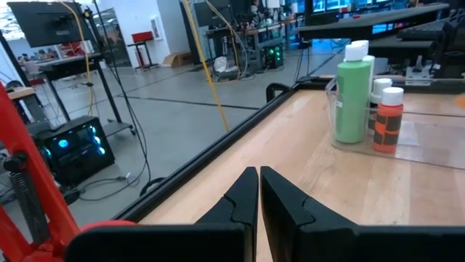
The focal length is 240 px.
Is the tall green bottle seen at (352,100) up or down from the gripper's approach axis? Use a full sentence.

To aim directly at the tall green bottle seen at (352,100), the end effector must shift, in its own frame, down.

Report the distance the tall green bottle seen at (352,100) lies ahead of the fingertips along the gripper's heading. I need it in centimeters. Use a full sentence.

To be level with the tall green bottle seen at (352,100), the gripper must still advance 28.9 centimeters.

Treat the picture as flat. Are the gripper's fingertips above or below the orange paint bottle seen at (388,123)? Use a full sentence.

The gripper's fingertips appear below the orange paint bottle seen at (388,123) in the picture.

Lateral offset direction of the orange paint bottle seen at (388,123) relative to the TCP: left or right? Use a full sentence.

With respect to the fingers, the orange paint bottle seen at (388,123) is located on the right.

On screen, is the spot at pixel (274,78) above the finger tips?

Yep.

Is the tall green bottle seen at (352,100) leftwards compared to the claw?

Nope.

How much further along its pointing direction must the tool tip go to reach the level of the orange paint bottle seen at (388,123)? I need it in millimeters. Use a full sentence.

Moving straight along its axis, the tool tip reaches the level of the orange paint bottle seen at (388,123) after 247 millimeters.

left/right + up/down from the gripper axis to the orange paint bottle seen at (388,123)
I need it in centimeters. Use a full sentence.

Aligning the claw with the orange paint bottle seen at (388,123) in the gripper frame takes 22.5 centimeters to the right and 5.2 centimeters down.

